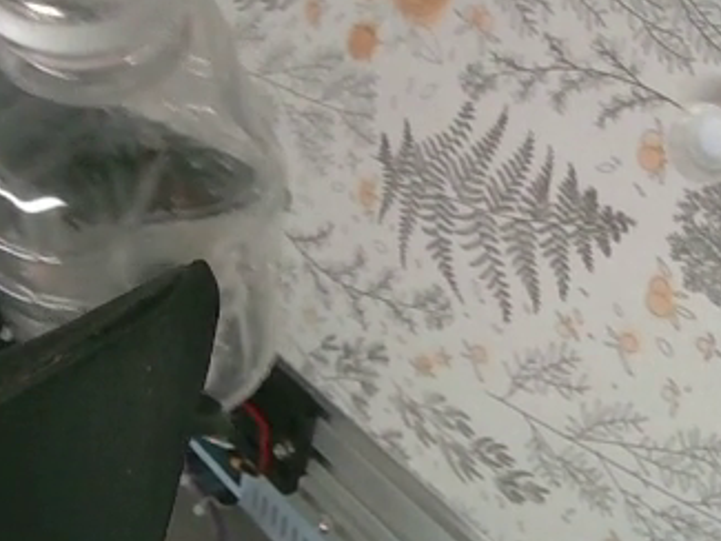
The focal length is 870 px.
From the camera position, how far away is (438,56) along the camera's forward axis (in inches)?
16.41

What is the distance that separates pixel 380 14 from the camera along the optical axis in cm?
44.4

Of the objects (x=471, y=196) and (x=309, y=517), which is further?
(x=309, y=517)

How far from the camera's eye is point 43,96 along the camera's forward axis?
0.502 ft

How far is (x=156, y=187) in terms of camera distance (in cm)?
16.7

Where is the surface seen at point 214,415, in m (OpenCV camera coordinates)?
(-0.034, 0.034, 0.220)

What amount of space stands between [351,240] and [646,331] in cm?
19.1

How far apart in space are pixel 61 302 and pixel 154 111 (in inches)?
1.76

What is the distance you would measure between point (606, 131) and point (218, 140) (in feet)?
0.73

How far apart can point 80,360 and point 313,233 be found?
41.2 centimetres

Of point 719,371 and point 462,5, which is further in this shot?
point 462,5

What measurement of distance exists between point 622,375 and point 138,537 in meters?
0.28

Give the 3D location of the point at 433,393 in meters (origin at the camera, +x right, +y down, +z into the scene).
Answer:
(0.039, 0.064, 0.464)

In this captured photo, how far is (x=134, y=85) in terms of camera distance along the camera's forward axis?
0.15 m

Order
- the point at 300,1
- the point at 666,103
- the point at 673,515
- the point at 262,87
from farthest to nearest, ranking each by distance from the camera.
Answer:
the point at 262,87, the point at 300,1, the point at 673,515, the point at 666,103

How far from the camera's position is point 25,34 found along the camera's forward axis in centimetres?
14.1

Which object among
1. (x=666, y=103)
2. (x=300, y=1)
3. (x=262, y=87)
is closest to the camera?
(x=666, y=103)

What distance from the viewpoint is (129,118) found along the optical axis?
0.16m

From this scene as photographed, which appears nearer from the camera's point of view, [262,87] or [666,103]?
[666,103]

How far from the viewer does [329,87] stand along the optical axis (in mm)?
485

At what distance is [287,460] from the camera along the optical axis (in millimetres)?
563

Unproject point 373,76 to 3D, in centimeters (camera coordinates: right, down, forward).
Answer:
(0.7, -10.2, 45.5)

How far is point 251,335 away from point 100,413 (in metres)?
0.09
